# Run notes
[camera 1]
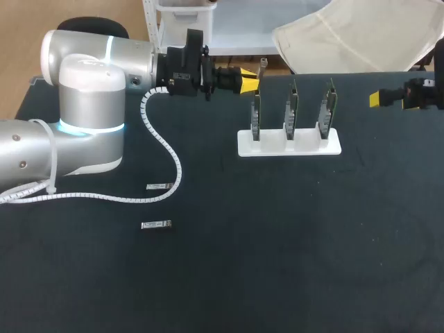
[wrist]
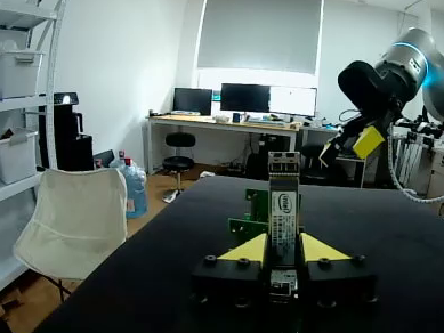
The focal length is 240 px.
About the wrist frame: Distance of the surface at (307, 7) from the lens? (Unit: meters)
Looking through the camera, the surface at (307, 7) is about 2.44m away.
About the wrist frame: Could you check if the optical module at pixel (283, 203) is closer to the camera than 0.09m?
No.
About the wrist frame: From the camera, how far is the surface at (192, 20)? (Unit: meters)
The photo places the surface at (192, 20) at a depth of 3.01m.
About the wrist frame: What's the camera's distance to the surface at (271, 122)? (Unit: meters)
Relative to the camera, the surface at (271, 122) sits at a depth of 2.66m.
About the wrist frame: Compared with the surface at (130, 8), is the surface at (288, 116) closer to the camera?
No.
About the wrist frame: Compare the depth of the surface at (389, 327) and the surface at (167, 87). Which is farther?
Out of the surface at (389, 327) and the surface at (167, 87), the one further from the camera is the surface at (167, 87).
